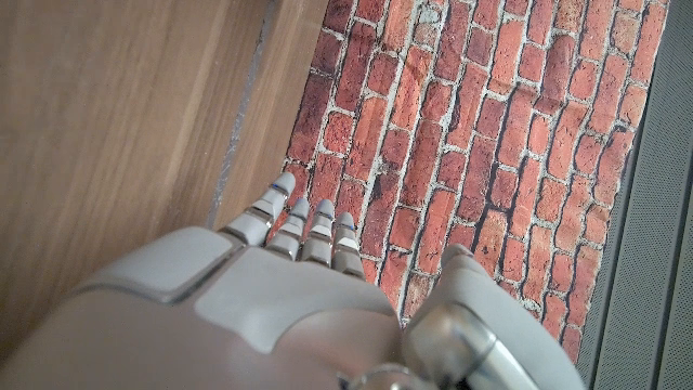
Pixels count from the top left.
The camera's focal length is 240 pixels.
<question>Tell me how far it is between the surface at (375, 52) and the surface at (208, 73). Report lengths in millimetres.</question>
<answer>Around 462 millimetres.</answer>
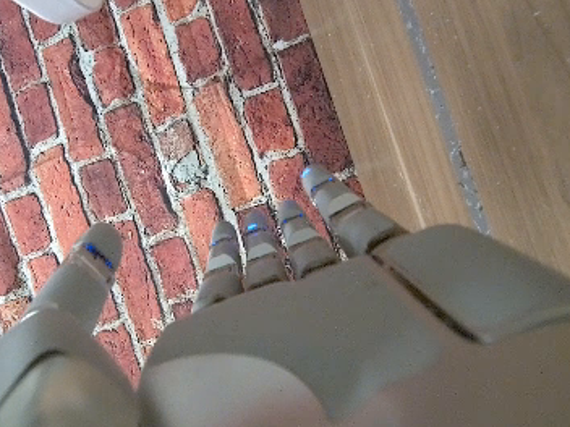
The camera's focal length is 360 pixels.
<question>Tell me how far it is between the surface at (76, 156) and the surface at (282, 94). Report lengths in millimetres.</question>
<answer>Around 329 millimetres.</answer>
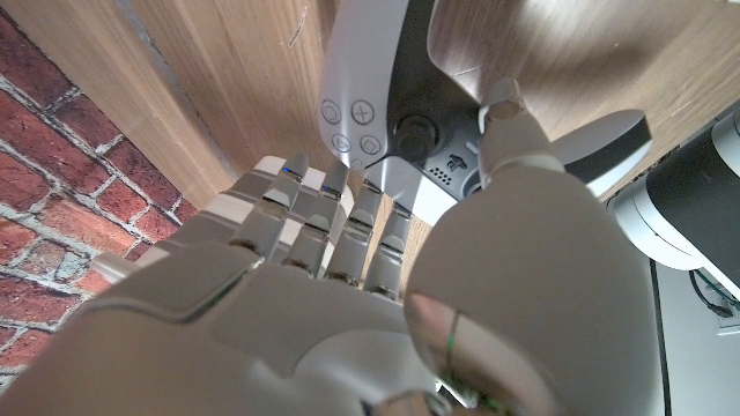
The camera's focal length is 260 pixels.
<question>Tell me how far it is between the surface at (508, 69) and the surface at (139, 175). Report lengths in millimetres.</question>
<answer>Around 718 millimetres.</answer>
